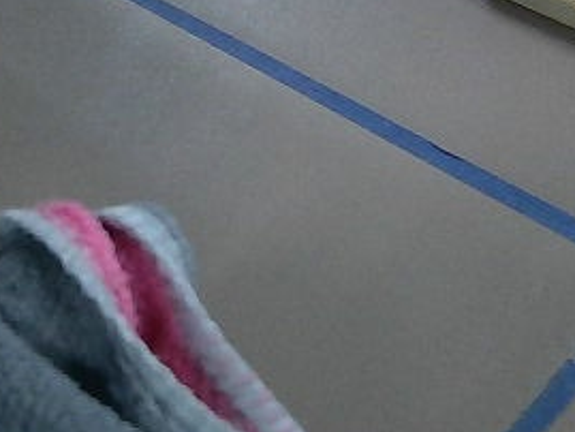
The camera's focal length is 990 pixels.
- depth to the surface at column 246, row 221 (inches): 17.1
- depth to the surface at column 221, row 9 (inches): 20.4
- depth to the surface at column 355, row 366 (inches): 15.1
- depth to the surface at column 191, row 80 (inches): 19.4
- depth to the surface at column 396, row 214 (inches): 16.6
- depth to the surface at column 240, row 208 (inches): 17.3
